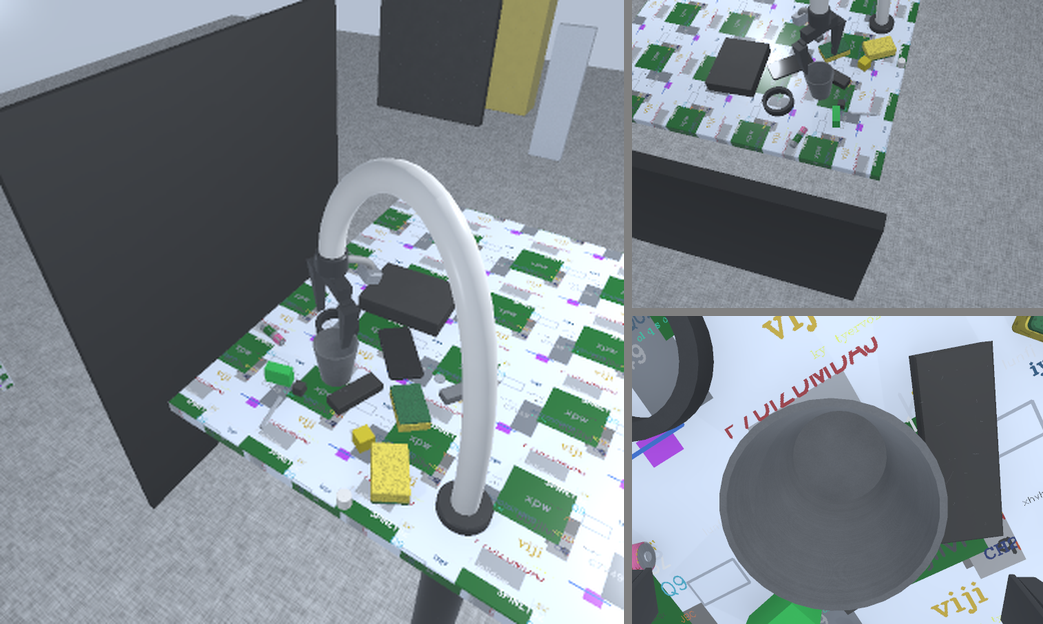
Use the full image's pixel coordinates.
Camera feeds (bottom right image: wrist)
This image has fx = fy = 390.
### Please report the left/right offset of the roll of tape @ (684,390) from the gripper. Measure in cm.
It's 8.0 cm to the left.

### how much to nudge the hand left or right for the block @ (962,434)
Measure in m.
That's 0.072 m to the right.

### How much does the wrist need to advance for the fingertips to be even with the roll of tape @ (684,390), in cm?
Looks like 11.9 cm.

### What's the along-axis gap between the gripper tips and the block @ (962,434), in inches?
4.4 in along the approach axis.

